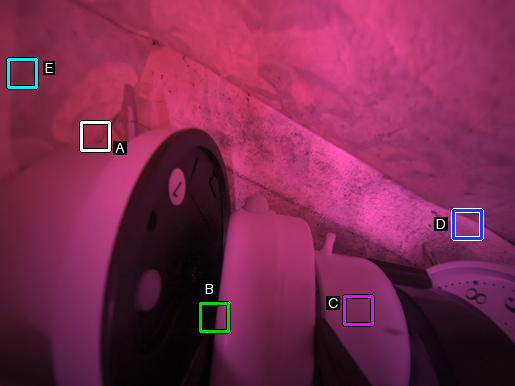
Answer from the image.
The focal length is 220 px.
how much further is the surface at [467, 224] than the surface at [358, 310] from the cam 7.4 centimeters
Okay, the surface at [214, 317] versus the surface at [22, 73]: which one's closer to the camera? the surface at [22, 73]
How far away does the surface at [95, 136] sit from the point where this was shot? 10.3 centimeters
